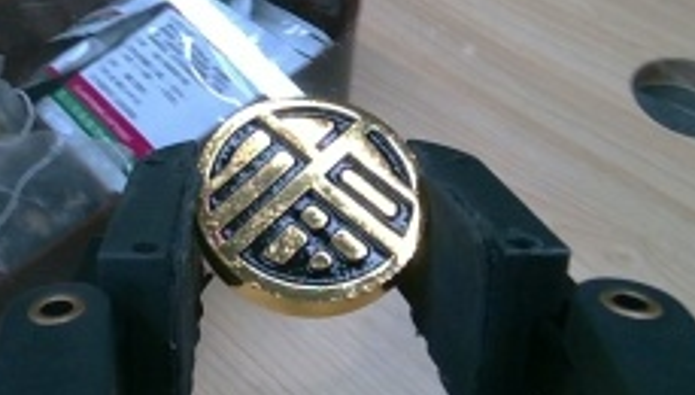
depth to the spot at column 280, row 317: 0.235 metres.
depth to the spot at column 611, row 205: 0.275 metres.
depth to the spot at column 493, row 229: 0.079 metres.
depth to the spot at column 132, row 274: 0.069 metres.
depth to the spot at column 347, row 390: 0.223 metres.
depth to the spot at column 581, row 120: 0.301 metres.
